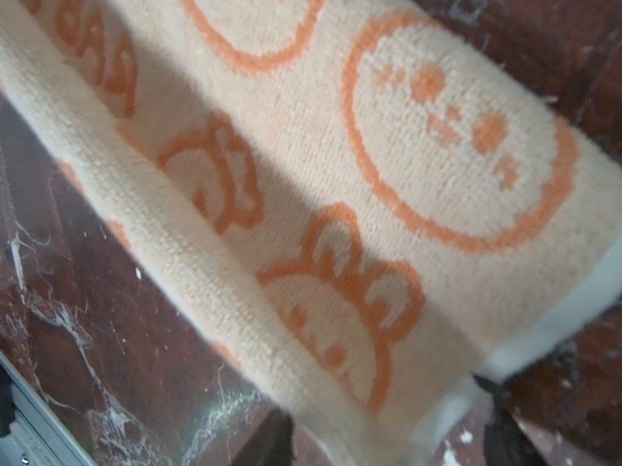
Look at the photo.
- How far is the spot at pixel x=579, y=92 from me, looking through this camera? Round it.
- ~7cm
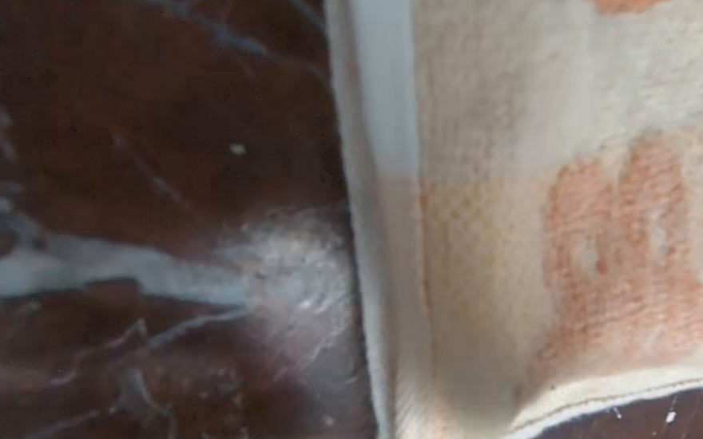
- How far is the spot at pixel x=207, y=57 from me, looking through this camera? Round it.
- ~7cm
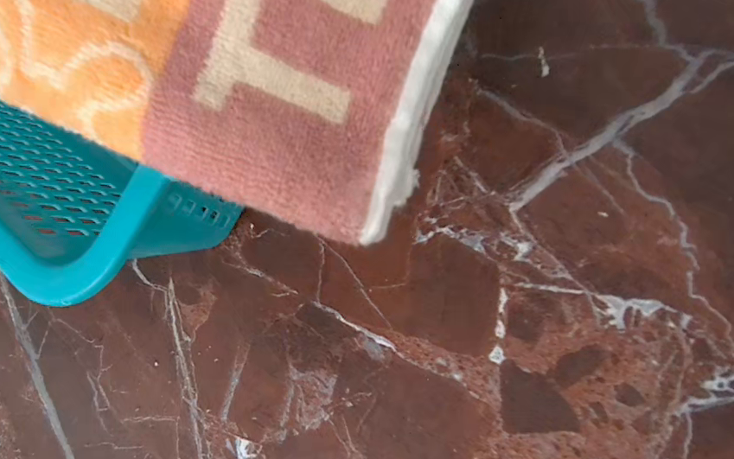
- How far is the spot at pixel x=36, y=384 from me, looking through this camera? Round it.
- ~31cm
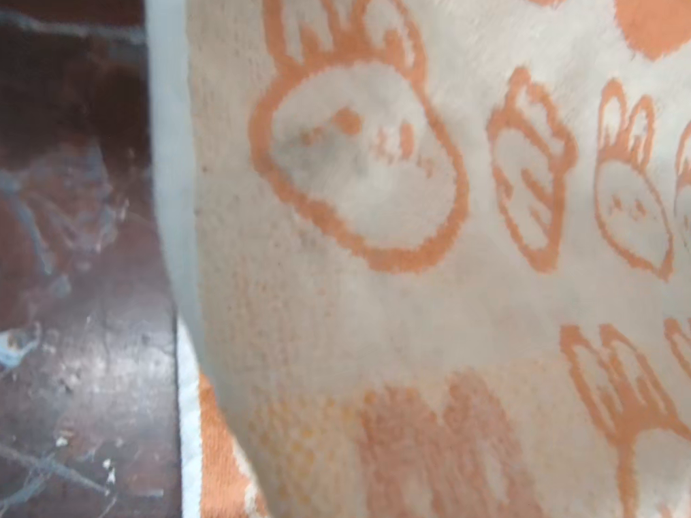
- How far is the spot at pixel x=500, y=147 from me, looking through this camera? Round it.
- ~14cm
